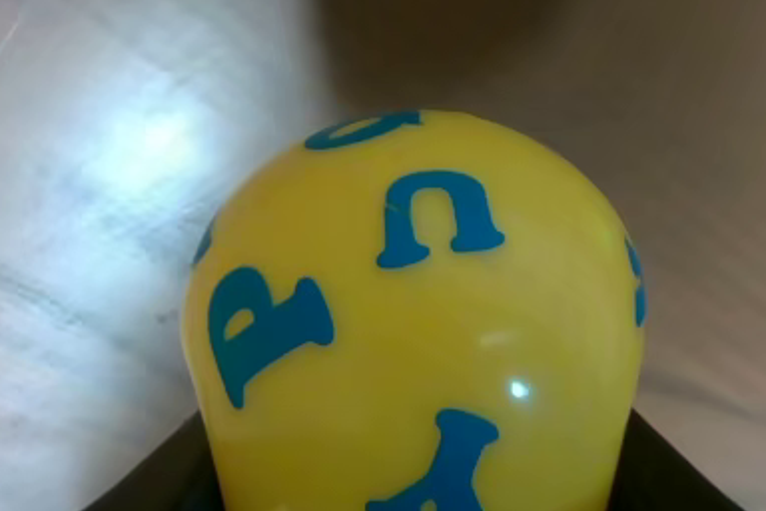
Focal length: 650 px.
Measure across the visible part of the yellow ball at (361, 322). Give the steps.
True size: about 4.9 cm
Edges: (184, 322), (643, 322)
Apparent size = 643 - 184 = 459 px
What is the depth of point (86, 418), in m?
0.186
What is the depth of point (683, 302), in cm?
19.6
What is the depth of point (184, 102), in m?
0.154
